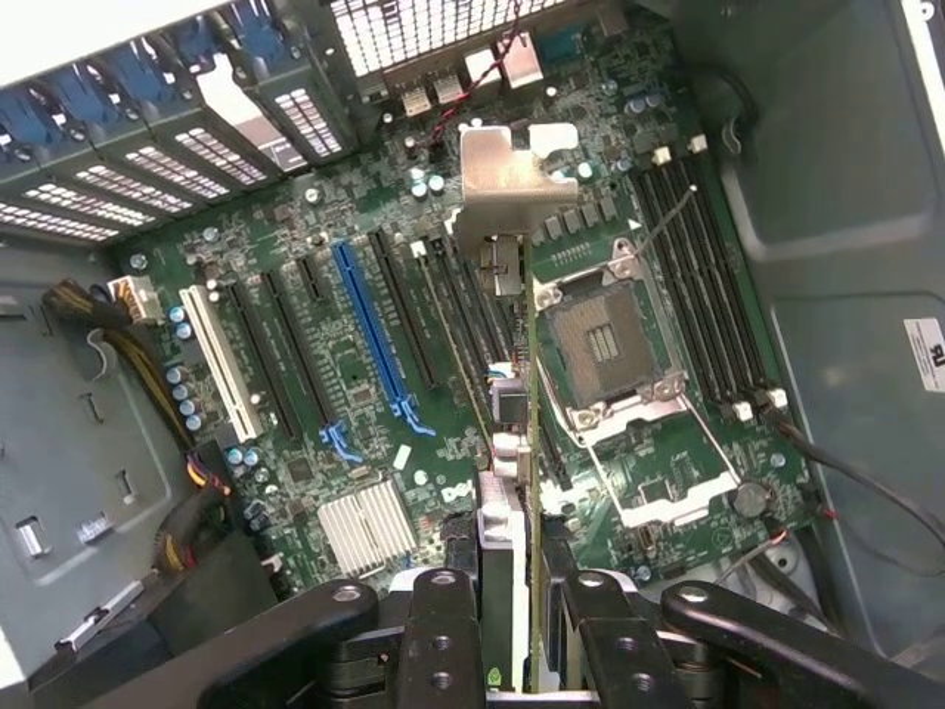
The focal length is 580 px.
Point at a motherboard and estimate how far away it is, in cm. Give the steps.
Pixel: (332, 340)
Endpoints: (229, 467), (740, 254)
Apparent span = √((740 - 229)² + (467 - 254)²) = 554 px
True span ≈ 30.5 cm
Distance from the camera = focal length × true span / apparent span = 580 × 30.5 / 554 = 31.9 cm
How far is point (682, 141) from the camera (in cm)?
30.2
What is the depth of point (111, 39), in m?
0.160
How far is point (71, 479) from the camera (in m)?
0.231
